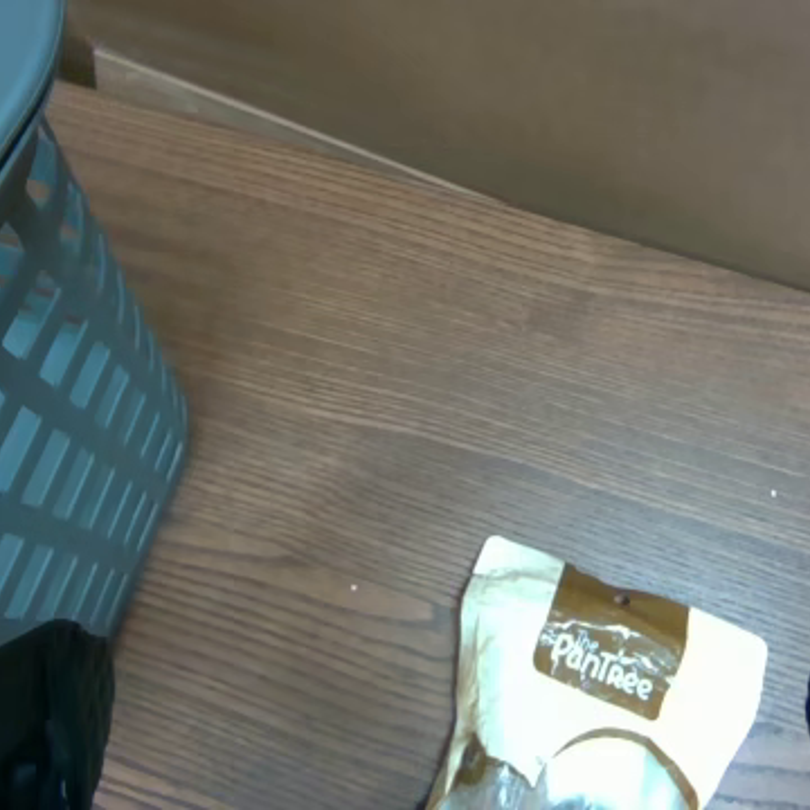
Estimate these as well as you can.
I need to point straight at the packet at pixel (608, 678). How much left/right, how much up/down? A rough figure will do.

0.08 meters right, 0.21 meters down

How far forward of the tool tip is the packet at pixel (608, 678), along the tool axis? A rough figure will do.

0.19 meters

